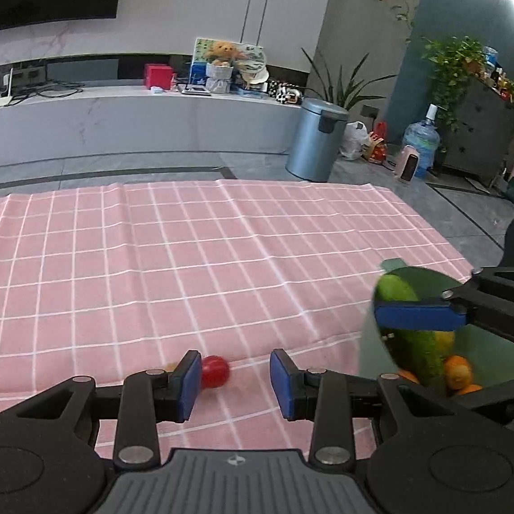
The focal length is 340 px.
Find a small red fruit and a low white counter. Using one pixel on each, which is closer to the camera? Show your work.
Small red fruit: pixel (214, 371), depth ≈ 25.7 cm
Low white counter: pixel (98, 121), depth ≈ 132.9 cm
Comparison: 25.7 < 132.9
Answer: small red fruit
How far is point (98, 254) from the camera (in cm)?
36.3
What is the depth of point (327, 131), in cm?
141.2
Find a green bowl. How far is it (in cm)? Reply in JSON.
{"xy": [377, 350], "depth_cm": 23.1}
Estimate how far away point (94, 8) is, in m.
1.049
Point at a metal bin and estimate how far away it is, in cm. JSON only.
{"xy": [317, 140], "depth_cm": 145.5}
